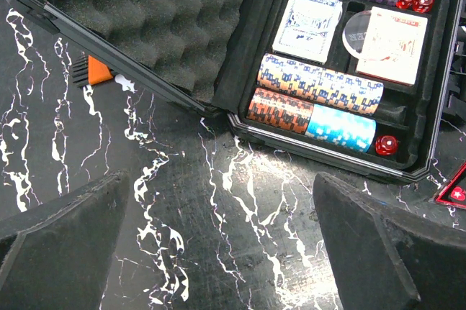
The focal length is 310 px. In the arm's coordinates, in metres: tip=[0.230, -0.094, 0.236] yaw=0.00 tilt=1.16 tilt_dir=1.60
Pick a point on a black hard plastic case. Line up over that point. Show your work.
Black hard plastic case: at (413, 105)
Where the gripper would land: (237, 207)
Gap right in the picture: about 0.201 m
Gap up in the picture: about 0.108 m
Picture right, in the arm's axes = (cos(yaw), sin(yaw)) = (cos(0.00), sin(0.00)) = (1.000, 0.000)
Picture up, in the arm's axes = (-sin(yaw), cos(yaw)) = (0.000, 1.000)
Move = gap right * picture right + gap up * picture up = 0.201 * (1.000, 0.000) + 0.108 * (0.000, 1.000) = (0.201, 0.108) m
Target = tip + move = (0.230, -0.094) + (0.201, 0.108) = (0.431, 0.014) m
Length of the move = sqrt(0.201^2 + 0.108^2) = 0.228 m
Already lined up (within 0.02 m)? 0.228 >= 0.02, so no
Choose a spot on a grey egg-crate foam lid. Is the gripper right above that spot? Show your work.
Grey egg-crate foam lid: at (159, 8)
Where the gripper would land: (237, 207)
Gap right in the picture: about -0.066 m
Gap up in the picture: about 0.174 m
Picture right, in the arm's axes = (cos(yaw), sin(yaw)) = (cos(0.00), sin(0.00)) = (1.000, 0.000)
Picture up, in the arm's axes = (-sin(yaw), cos(yaw)) = (0.000, 1.000)
Move = gap right * picture right + gap up * picture up = -0.066 * (1.000, 0.000) + 0.174 * (0.000, 1.000) = (-0.066, 0.174) m
Target = tip + move = (0.230, -0.094) + (-0.066, 0.174) = (0.164, 0.080) m
Length of the move = sqrt((-0.066)^2 + 0.174^2) = 0.186 m
Lined up (within 0.02 m)? 0.186 >= 0.02, so no
